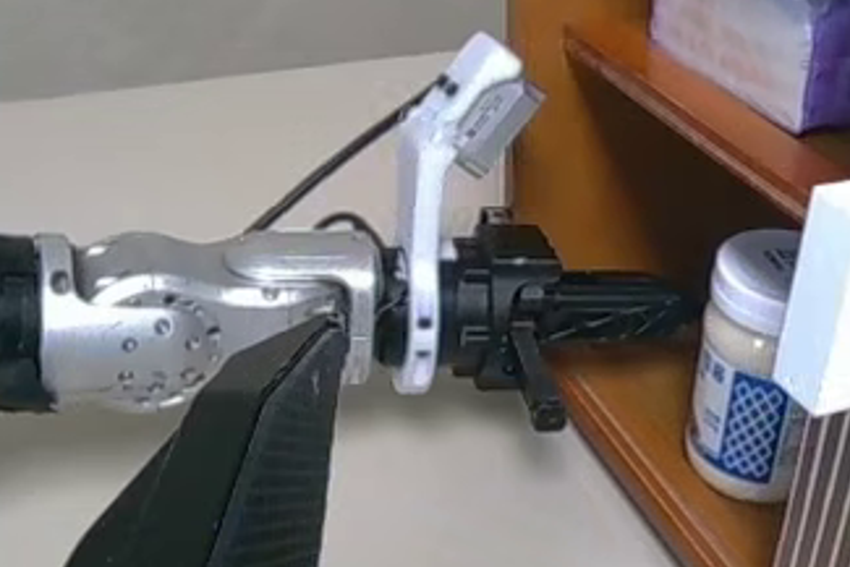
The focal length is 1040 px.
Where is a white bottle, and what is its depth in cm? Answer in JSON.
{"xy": [744, 427], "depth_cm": 34.6}
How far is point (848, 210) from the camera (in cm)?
22.6
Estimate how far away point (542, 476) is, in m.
0.40
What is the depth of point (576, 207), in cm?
42.8
